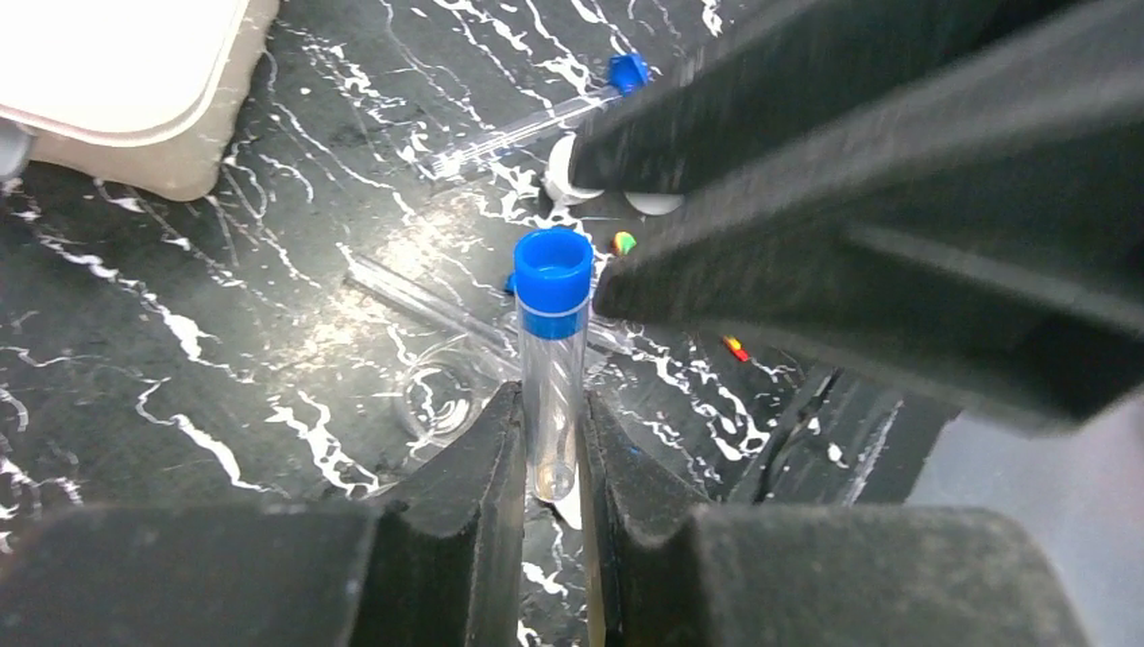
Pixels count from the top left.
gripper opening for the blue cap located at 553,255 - 0.012 meters.
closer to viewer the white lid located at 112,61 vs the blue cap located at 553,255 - The blue cap.
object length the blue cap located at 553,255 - 0.019 meters.
